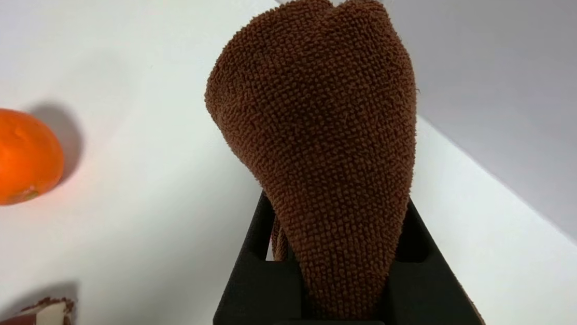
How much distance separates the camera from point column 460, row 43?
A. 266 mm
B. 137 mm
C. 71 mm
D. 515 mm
A
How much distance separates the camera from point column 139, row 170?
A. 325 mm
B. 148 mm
A
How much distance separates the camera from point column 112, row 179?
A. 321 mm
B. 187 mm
A
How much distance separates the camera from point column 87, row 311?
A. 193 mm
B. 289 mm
B
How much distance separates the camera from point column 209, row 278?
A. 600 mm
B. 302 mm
B
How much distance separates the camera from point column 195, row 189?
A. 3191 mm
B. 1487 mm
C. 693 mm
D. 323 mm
D
